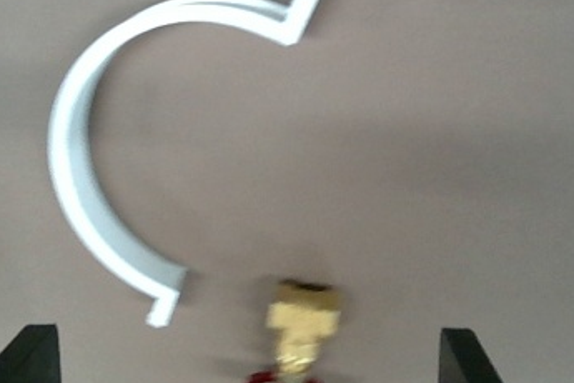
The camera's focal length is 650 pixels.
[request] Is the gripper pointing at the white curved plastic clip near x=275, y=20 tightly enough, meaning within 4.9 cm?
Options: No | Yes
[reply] No
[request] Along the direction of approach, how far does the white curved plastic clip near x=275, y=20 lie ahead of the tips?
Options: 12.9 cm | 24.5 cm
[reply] 12.9 cm
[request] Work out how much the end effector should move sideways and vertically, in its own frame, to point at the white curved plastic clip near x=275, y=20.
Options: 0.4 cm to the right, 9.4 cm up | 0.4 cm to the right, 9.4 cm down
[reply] 0.4 cm to the right, 9.4 cm up
